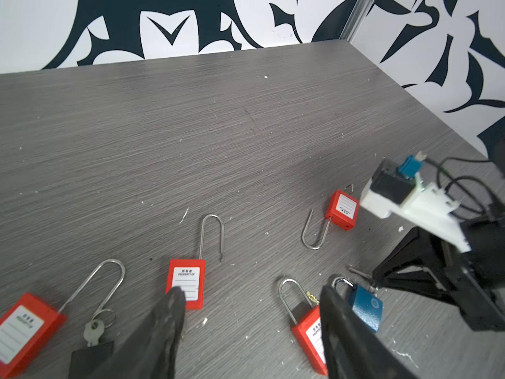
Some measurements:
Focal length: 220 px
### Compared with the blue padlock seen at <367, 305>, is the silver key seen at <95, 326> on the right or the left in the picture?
left

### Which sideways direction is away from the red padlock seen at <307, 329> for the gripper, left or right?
left

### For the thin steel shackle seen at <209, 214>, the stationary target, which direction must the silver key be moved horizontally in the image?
right

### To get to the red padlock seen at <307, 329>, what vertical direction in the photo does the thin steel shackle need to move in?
down

